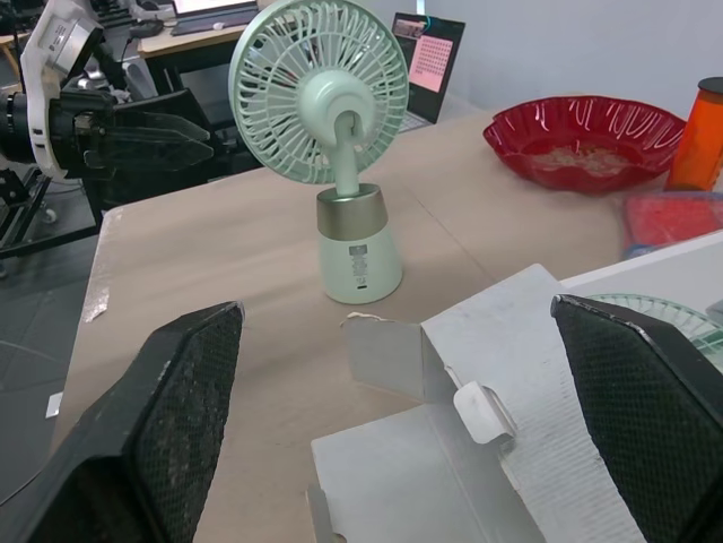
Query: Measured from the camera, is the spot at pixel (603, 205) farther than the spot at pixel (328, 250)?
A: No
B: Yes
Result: B: Yes
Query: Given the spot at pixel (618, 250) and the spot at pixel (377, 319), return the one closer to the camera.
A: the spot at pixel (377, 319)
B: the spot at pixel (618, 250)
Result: A: the spot at pixel (377, 319)
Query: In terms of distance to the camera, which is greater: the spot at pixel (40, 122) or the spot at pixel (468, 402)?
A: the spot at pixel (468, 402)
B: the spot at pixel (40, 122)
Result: B: the spot at pixel (40, 122)
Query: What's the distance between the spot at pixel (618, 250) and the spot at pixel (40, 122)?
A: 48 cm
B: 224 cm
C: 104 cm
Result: A: 48 cm
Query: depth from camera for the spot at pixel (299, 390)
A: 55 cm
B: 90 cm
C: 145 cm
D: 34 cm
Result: D: 34 cm
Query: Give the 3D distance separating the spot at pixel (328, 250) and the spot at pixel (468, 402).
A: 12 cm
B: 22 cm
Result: B: 22 cm
